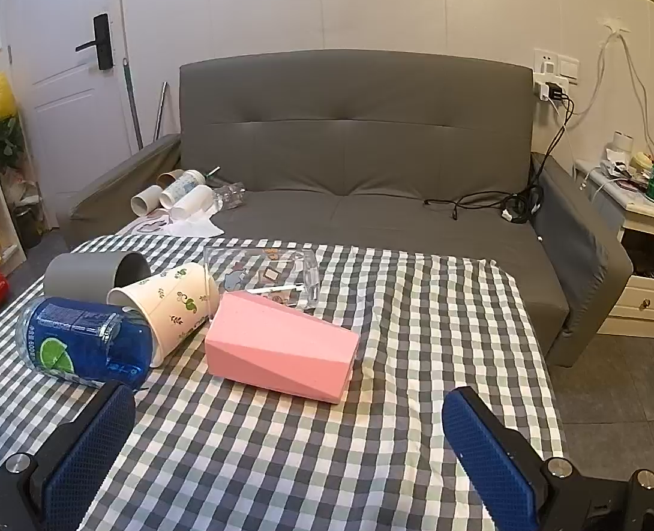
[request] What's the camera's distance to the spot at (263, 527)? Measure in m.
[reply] 0.173
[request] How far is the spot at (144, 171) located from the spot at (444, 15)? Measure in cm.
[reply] 109.9
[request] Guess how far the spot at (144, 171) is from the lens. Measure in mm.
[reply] 1089
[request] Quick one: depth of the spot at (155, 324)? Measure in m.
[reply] 0.252
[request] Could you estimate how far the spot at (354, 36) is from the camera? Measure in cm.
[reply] 103.5
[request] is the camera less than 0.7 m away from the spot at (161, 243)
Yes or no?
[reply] yes
